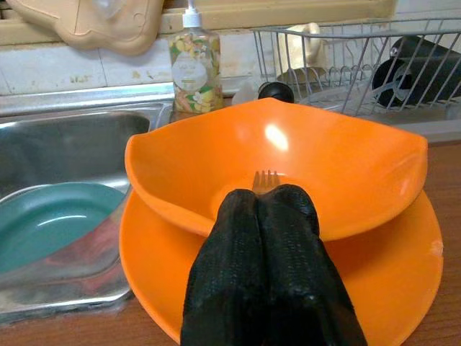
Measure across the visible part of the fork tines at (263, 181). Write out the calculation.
Real span ≈ 2.5 cm
Opposite edges: (253, 183), (280, 179)
Apparent span = √((280 - 253)² + (183 - 179)²) = 27 px
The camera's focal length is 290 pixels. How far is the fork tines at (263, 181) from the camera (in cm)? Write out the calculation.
Distance = focal length × real span / apparent span = 290 × 2.5 / 27 = 26.9 cm
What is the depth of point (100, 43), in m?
0.534
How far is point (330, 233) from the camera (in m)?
0.132
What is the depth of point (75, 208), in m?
0.435
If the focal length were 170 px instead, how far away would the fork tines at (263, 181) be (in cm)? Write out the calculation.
Distance = focal length × real span / apparent span = 170 × 2.5 / 27 = 15.7 cm
